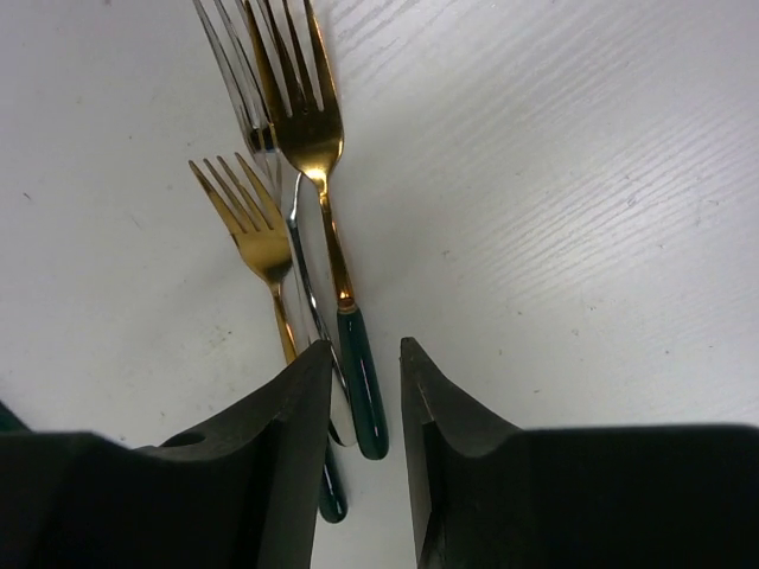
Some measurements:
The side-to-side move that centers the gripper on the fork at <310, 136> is 2 cm to the left.
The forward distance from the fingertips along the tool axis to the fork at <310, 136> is 7 cm.
